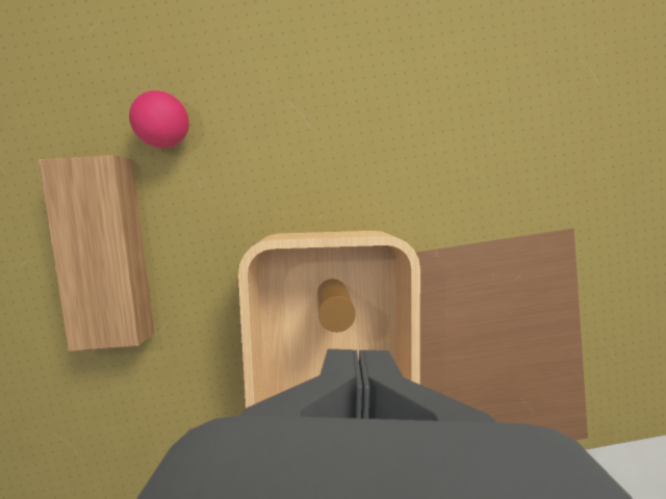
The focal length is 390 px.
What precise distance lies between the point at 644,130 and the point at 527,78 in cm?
11.8

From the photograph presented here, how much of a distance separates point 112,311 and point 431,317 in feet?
0.881

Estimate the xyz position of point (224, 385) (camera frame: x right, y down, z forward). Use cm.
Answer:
(-9.9, 12.4, 35.4)

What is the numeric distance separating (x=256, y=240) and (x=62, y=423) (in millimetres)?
241

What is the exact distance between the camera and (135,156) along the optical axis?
1.070 ft

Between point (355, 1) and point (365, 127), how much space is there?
0.101m

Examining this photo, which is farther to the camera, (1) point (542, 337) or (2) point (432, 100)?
(1) point (542, 337)

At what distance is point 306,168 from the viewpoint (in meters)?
0.335

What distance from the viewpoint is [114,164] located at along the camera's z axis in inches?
11.62

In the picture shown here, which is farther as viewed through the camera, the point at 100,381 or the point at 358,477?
the point at 100,381

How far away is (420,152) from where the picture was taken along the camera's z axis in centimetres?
33.9

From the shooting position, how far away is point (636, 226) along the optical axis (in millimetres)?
358

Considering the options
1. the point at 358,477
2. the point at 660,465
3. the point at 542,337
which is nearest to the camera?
the point at 358,477

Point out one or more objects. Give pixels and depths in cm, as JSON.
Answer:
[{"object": "bin", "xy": [291, 309], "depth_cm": 34.6}, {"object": "ball", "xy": [158, 119], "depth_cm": 28.4}, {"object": "cylinder", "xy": [335, 306], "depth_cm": 28.1}, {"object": "block", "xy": [98, 251], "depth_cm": 30.0}]

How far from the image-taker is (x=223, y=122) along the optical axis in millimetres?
327

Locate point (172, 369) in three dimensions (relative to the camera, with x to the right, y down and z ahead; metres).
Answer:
(-0.144, 0.108, 0.350)

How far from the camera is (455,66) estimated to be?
332 millimetres

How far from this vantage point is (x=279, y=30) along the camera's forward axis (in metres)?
0.320
